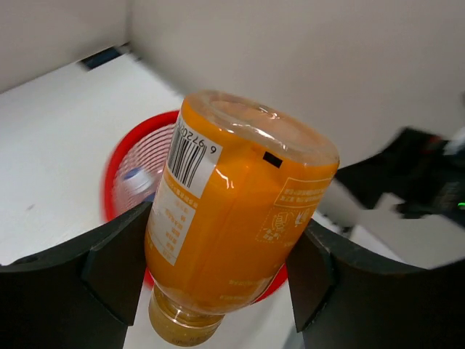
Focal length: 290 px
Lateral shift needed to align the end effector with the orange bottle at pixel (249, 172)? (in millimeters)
12 mm to the right
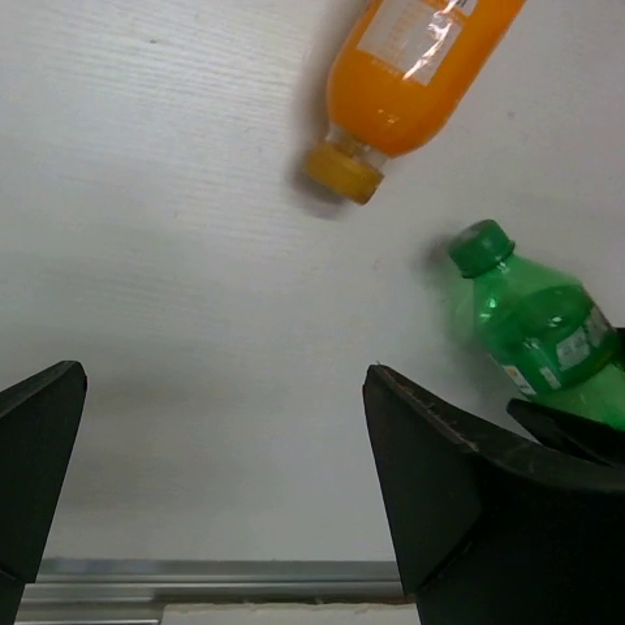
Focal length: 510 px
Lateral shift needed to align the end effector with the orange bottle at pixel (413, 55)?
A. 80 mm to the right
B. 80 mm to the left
A
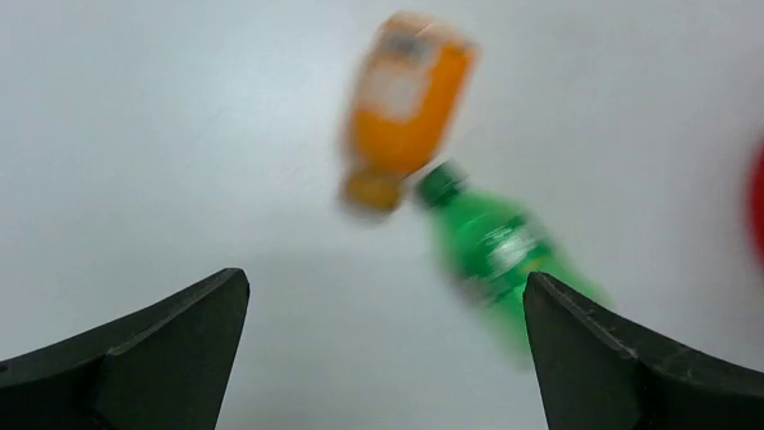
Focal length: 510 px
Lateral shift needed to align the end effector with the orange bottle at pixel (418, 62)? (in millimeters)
14 mm to the right
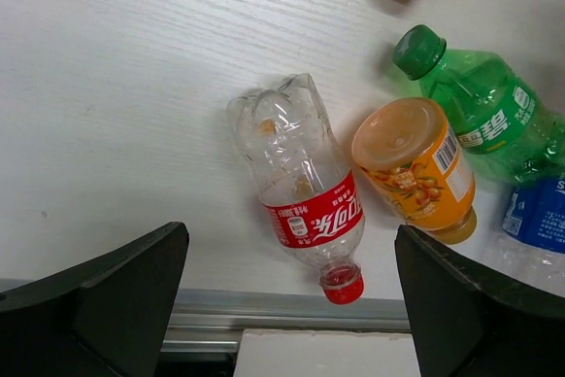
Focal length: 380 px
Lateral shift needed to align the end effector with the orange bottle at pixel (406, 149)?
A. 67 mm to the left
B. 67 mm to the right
B
